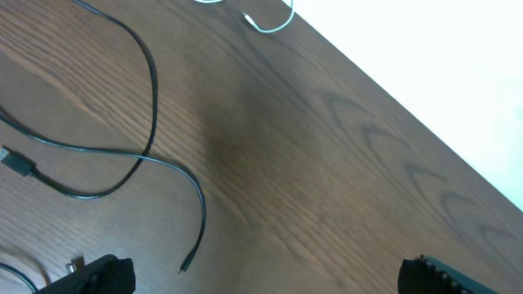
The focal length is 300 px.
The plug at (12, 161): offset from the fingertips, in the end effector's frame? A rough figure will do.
left 11 inches / down 3 inches / forward 9 inches
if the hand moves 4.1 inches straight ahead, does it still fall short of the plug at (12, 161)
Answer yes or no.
yes
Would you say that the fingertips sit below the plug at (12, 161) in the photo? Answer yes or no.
yes
